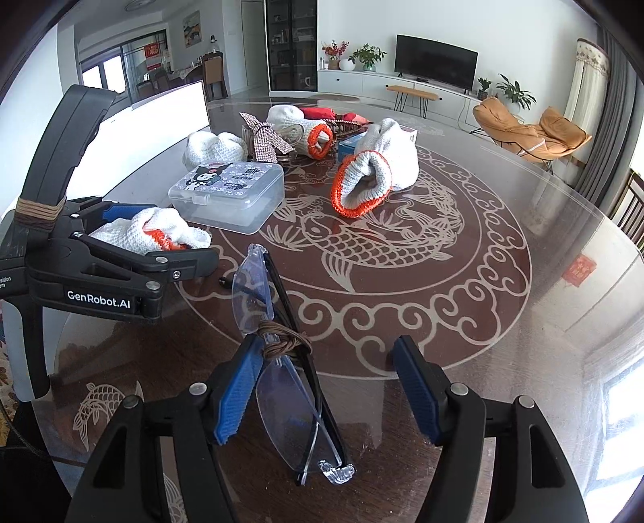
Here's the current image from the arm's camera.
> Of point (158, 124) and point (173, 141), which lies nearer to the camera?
point (158, 124)
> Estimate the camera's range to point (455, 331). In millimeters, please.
129
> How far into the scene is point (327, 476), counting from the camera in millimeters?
79
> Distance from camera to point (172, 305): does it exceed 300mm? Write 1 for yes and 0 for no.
0
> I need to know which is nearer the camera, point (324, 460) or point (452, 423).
point (452, 423)
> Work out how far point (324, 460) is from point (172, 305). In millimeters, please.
129
